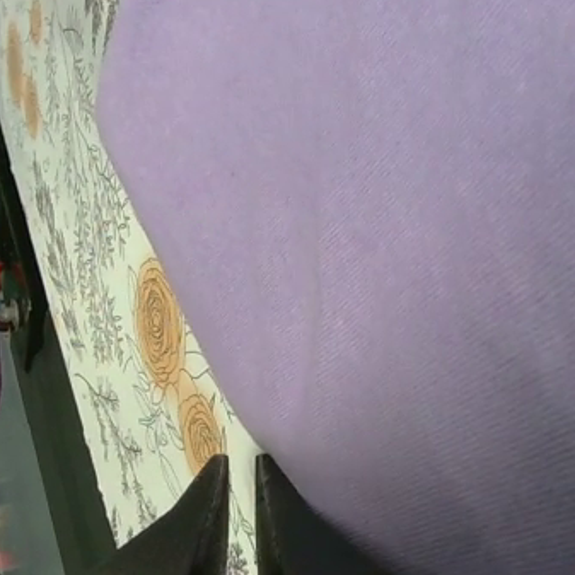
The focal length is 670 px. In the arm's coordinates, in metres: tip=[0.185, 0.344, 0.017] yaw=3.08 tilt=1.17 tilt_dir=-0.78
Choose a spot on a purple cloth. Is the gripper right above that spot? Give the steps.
Purple cloth: pixel (464, 210)
Spot straight below the gripper: (241, 467)
Offset right in the picture ≈ 0.064 m
Offset up in the picture ≈ 0.054 m
Picture right, in the arm's axes = (cos(yaw), sin(yaw)) = (cos(3.08), sin(3.08)) = (-0.998, 0.062)
Picture up, in the arm's axes = (-sin(yaw), cos(yaw)) = (-0.062, -0.998)
Move = offset right × picture right + offset up × picture up = 0.064 × (-0.998, 0.062) + 0.054 × (-0.062, -0.998) = (-0.067, -0.050) m
Goal = tip + move = (0.185, 0.344) + (-0.067, -0.050) = (0.118, 0.294) m
Distance to move = √((-0.067)² + (-0.050)²) = 0.084 m
Lined up (within 0.02 m)? 0.084 ≥ 0.02, so no
